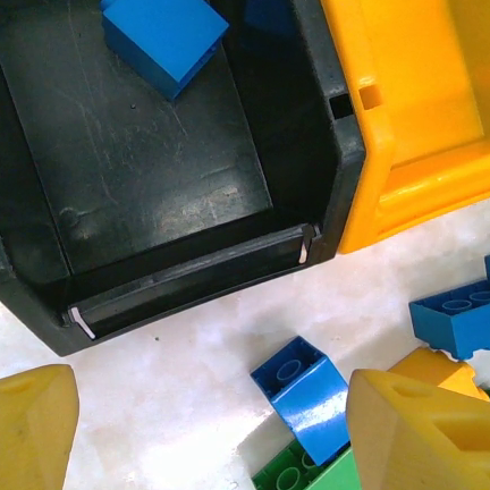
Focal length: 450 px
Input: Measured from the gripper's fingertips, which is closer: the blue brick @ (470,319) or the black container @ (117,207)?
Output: The black container.
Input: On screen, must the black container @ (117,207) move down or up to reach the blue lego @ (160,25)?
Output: Up.
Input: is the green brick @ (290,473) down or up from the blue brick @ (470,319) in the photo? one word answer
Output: Down.
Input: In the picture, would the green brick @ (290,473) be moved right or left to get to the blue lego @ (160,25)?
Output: Left.
